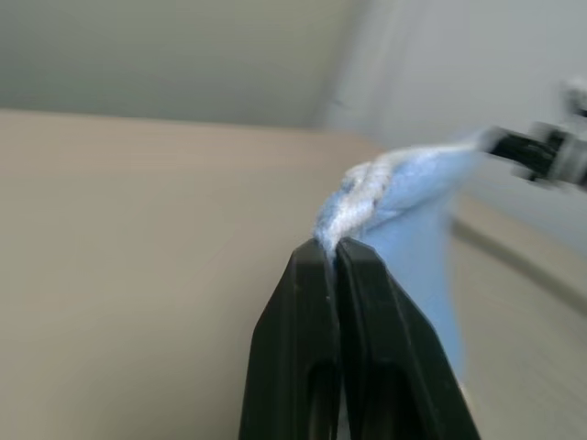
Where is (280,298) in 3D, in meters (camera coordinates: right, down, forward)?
(-0.003, 0.015, 0.070)

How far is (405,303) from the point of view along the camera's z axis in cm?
6.8

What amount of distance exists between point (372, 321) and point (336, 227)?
0.034m

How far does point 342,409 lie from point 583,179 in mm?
424

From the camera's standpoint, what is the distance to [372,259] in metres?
0.077

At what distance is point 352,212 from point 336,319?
0.040m

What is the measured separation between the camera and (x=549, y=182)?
1.279ft

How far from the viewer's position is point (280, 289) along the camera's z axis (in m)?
0.073

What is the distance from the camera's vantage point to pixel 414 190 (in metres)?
0.124

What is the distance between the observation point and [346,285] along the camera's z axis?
0.074 metres

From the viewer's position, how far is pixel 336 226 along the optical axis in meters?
0.093

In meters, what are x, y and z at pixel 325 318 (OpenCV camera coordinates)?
(0.006, 0.017, 0.063)

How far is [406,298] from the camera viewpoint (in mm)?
69

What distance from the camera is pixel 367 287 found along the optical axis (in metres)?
0.070

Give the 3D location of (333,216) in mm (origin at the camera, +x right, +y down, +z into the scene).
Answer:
(10, -1, 95)
